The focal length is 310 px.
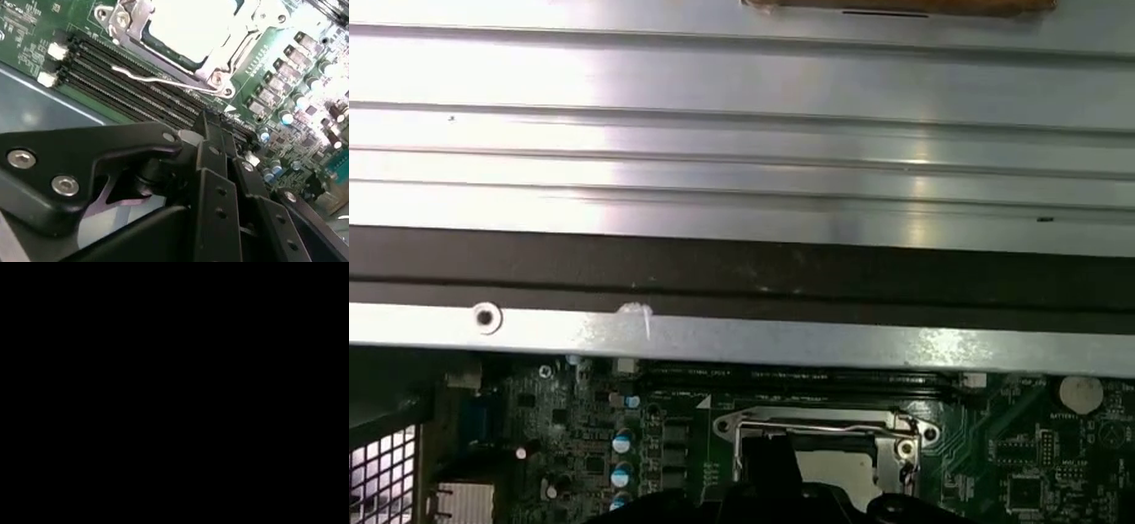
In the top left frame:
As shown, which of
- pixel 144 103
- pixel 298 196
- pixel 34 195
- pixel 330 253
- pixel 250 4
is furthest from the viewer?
pixel 144 103

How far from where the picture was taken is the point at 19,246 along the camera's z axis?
66 mm

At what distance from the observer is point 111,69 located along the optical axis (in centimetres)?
20.5

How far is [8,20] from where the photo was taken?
7.79 inches

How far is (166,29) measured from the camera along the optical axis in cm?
18.6

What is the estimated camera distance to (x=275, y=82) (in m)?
0.199

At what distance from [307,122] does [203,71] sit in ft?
0.284

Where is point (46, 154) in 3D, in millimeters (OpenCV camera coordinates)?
(-32, 6, 79)

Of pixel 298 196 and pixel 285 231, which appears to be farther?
pixel 298 196

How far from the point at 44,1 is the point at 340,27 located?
0.181m

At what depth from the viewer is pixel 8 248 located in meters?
0.069

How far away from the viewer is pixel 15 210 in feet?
0.229

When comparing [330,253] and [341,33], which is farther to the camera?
[341,33]

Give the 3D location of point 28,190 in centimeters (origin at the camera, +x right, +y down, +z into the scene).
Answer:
(-3.2, 1.3, 6.7)

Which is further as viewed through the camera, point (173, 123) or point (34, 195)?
point (173, 123)

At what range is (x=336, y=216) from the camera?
0.711 ft

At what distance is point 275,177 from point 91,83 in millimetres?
157

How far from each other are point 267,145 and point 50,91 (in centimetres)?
16.1

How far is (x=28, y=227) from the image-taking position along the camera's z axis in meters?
0.070

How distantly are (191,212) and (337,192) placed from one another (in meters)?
0.189

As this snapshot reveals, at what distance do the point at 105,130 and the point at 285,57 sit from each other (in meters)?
0.144

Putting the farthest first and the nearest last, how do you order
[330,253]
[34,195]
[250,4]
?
[250,4], [330,253], [34,195]

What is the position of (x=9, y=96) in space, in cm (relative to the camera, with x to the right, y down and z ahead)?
(-10.0, -2.1, 19.2)
